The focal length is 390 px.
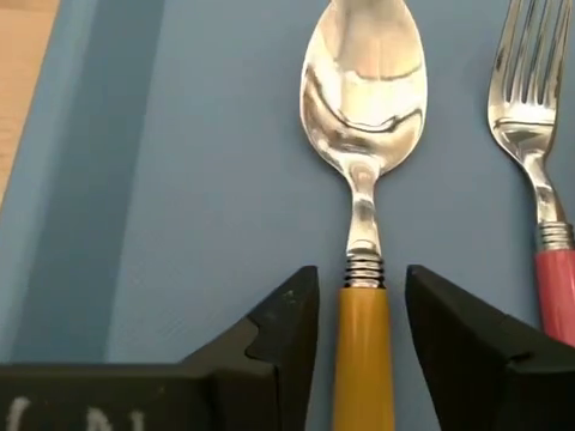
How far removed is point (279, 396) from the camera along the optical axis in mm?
67

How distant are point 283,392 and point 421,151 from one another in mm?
98

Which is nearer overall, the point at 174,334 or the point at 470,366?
the point at 470,366

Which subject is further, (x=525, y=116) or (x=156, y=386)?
(x=525, y=116)

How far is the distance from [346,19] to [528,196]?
3.44 inches

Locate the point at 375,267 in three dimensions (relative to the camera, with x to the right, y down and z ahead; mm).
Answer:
(26, 15, 113)

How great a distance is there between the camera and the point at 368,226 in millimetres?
118

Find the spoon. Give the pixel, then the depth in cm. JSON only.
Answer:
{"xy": [363, 83], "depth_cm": 12.5}

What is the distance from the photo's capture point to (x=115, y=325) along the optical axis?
114mm

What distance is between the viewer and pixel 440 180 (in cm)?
13.1

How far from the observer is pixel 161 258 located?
12.0cm

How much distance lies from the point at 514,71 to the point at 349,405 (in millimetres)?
127

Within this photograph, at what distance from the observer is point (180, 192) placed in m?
0.127

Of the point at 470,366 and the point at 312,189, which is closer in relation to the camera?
the point at 470,366

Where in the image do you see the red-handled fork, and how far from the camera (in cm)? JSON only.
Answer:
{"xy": [540, 156], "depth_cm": 12.7}

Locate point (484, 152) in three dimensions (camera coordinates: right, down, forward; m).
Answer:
(0.072, -0.023, 0.135)

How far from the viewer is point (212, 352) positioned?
0.063 m

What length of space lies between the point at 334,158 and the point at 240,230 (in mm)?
38

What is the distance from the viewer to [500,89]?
135 mm
